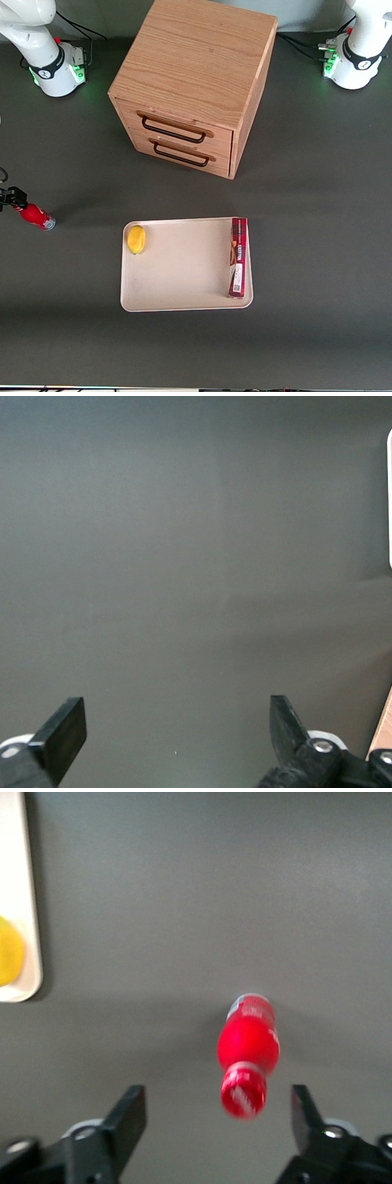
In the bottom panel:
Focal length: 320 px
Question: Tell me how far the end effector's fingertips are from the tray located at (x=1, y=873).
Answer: The gap is 366 millimeters.

